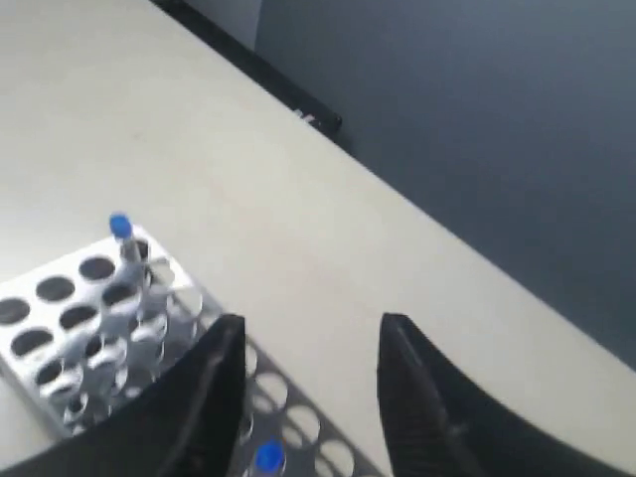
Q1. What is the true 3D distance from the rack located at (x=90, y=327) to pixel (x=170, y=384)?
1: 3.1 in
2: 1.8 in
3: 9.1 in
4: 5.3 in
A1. 3

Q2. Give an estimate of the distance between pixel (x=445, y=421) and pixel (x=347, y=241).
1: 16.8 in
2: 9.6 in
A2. 1

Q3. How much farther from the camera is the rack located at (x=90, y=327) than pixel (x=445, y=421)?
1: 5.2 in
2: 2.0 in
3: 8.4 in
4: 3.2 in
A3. 3

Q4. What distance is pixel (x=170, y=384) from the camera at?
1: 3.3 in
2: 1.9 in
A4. 1

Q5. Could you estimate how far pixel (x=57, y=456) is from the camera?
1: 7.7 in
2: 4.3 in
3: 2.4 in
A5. 3

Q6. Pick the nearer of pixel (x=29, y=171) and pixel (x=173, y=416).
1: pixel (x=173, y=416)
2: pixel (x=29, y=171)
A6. 1

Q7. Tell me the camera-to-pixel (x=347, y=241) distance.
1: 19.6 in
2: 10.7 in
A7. 1

